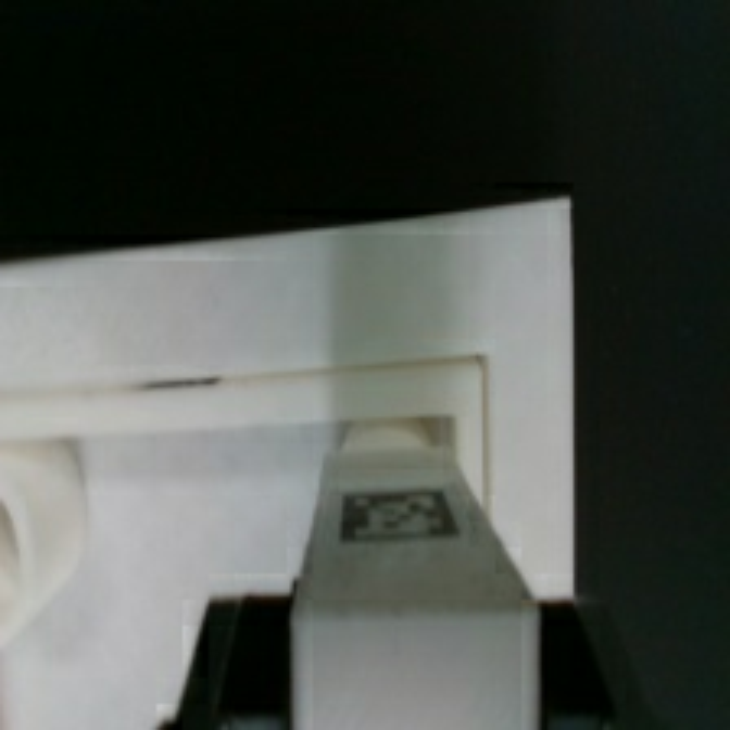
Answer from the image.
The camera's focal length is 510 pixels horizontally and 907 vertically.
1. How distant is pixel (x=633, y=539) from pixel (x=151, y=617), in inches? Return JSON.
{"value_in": 5.9}
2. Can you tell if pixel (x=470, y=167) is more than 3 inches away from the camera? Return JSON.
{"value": true}
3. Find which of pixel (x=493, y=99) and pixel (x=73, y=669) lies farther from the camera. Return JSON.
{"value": "pixel (x=73, y=669)"}
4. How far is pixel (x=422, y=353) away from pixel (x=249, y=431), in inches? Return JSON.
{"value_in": 2.4}
